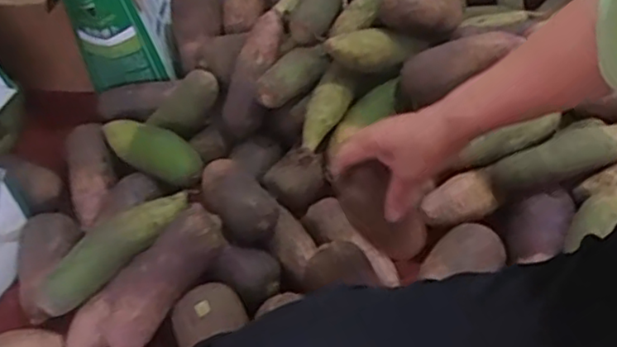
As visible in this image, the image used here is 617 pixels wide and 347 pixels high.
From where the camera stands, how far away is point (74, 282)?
740 mm

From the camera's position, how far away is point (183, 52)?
3.399 feet

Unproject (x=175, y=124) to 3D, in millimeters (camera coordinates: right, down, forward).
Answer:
(-196, -73, 951)

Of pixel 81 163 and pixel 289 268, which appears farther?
pixel 81 163

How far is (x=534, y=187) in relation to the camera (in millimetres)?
813

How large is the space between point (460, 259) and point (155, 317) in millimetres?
352

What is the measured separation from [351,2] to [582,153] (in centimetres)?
38.5

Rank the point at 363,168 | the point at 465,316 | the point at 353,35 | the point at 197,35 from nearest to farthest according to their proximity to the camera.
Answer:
1. the point at 465,316
2. the point at 363,168
3. the point at 353,35
4. the point at 197,35

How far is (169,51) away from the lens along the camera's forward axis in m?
1.021

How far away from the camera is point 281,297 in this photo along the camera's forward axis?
73.1 cm

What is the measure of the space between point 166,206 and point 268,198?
0.129 meters

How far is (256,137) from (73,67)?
40.3cm

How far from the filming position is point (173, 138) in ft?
2.935

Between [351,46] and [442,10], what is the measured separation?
0.471 ft

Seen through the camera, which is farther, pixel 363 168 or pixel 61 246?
pixel 61 246

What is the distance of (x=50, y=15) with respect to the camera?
994 millimetres

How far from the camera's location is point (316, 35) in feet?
2.997

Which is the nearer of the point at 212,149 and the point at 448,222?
the point at 448,222

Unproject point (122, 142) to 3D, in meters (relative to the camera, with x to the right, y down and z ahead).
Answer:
(-0.262, -0.044, 0.909)

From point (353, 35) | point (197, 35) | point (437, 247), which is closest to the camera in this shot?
point (437, 247)

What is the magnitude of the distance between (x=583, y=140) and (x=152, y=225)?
545 millimetres

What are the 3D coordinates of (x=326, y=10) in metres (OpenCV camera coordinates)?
(0.026, -0.236, 0.933)

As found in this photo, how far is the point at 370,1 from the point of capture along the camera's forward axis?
91.8 cm
